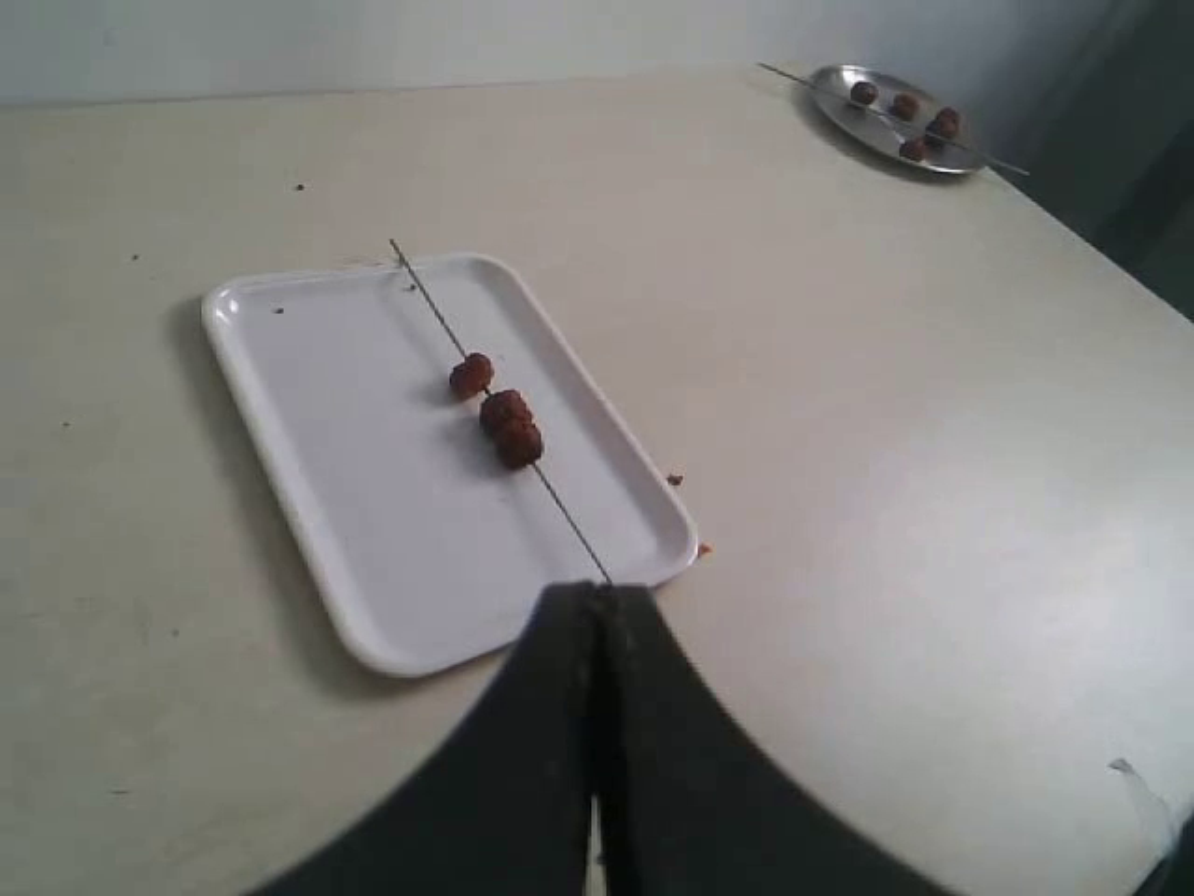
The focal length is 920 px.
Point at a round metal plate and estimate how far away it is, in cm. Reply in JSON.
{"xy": [877, 131], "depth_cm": 93.2}
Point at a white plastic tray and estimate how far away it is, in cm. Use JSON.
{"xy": [433, 549], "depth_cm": 44.3}
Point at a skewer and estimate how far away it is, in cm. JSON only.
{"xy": [396, 247], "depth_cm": 58.1}
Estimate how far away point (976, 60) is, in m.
1.161
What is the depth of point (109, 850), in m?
0.323
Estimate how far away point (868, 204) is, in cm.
82.5
